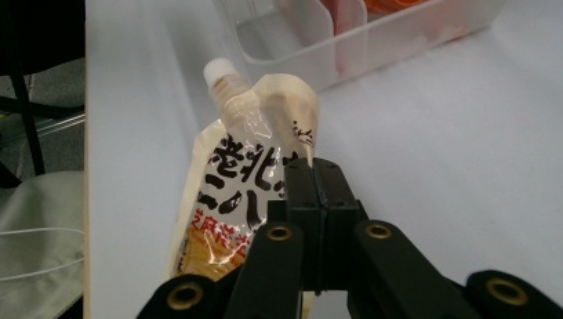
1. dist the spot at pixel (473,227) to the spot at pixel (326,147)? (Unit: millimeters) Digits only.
101
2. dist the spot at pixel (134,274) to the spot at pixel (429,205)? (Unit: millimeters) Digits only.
183
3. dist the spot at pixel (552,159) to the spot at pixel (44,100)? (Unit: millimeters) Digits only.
1677
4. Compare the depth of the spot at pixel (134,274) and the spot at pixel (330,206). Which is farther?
spot at pixel (134,274)
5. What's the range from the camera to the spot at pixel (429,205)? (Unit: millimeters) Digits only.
179
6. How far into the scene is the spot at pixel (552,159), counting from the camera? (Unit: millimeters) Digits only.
184
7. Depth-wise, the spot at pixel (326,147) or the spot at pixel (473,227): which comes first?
spot at pixel (473,227)
